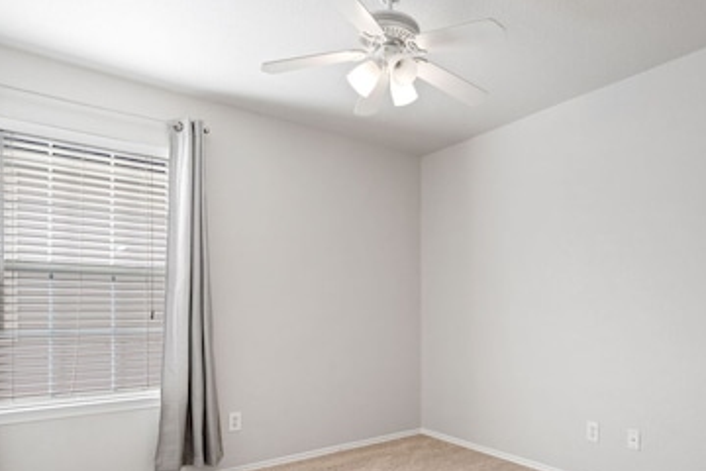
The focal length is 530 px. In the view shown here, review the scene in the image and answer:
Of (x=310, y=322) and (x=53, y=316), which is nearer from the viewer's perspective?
(x=53, y=316)

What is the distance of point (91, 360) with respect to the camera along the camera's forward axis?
3.38m

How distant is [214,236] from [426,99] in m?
1.64

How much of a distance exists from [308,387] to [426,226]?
5.46 feet

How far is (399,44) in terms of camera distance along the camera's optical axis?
7.54 ft

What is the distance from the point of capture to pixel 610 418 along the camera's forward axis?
288 cm

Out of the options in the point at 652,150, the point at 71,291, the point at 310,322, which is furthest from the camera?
the point at 310,322

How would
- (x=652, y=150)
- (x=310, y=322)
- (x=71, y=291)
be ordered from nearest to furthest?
(x=652, y=150) → (x=71, y=291) → (x=310, y=322)

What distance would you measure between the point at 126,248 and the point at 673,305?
3.24 m

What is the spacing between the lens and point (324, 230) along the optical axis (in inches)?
164

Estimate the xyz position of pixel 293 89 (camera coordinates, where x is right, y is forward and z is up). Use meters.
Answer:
(-0.32, 3.52, 0.87)

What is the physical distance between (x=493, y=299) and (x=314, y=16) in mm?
2234

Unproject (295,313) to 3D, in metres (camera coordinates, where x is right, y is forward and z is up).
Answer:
(-0.39, 3.97, -0.58)

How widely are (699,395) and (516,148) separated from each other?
81.3 inches

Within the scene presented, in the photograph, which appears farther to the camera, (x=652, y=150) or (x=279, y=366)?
(x=279, y=366)

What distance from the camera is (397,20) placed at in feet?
7.19

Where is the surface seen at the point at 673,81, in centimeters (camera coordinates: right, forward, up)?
(176, 278, 84)

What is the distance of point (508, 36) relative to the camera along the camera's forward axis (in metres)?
2.70

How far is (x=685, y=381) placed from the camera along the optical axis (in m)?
2.51

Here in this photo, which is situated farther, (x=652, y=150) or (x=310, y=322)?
(x=310, y=322)

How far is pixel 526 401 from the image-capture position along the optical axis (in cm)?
348

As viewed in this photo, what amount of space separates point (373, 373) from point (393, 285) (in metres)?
0.75

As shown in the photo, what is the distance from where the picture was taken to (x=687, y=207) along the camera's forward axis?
2.63 m
